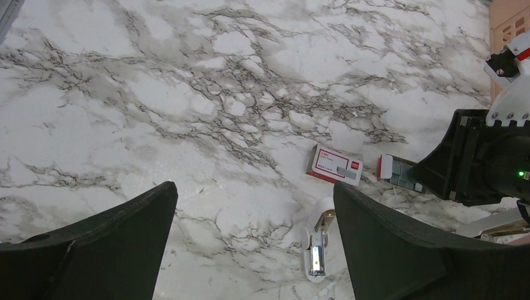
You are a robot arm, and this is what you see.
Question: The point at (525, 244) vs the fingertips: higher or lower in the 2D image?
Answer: Lower

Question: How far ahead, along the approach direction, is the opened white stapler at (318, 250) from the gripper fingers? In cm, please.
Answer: 3.5 cm

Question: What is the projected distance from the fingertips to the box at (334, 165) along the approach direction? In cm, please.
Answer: 13.2 cm

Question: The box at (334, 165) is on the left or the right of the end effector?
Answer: Right

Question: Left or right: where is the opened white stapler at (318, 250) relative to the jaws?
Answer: Right

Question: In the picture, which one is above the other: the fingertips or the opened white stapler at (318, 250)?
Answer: The fingertips

